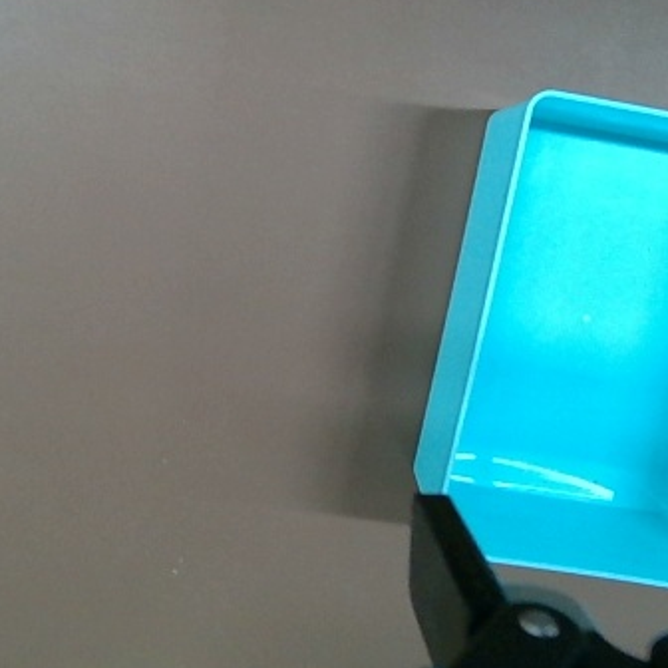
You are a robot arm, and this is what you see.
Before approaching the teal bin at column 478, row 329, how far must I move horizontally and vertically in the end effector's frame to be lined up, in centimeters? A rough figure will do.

Right: 17 cm and down: 5 cm

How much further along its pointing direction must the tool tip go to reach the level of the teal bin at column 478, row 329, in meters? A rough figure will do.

0.35 m

